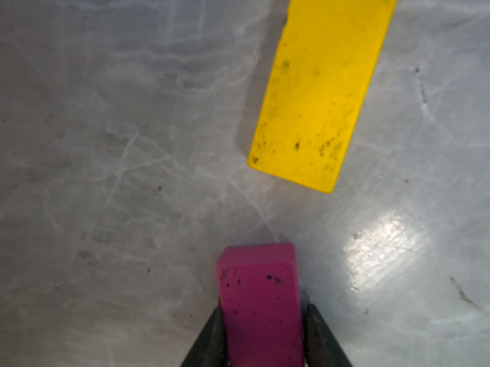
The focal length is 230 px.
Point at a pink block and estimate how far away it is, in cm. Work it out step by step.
Position in the image: (256, 270)
Endpoints: (224, 325), (301, 319)
Span in pixels = sqrt((301 - 224)**2 + (325 - 319)**2) = 77 px
True span ~ 2.7 cm
Distance = focal length * true span / span in pixels = 230 * 2.7 / 77 = 8.1 cm
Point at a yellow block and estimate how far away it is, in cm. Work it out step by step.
Position in the image: (338, 18)
Endpoints: (274, 61), (366, 90)
Span in pixels = sqrt((366 - 274)**2 + (90 - 61)**2) = 96 px
True span ~ 2.9 cm
Distance = focal length * true span / span in pixels = 230 * 2.9 / 96 = 6.9 cm
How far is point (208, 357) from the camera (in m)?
0.07
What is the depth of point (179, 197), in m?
0.10
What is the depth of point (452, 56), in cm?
7.8
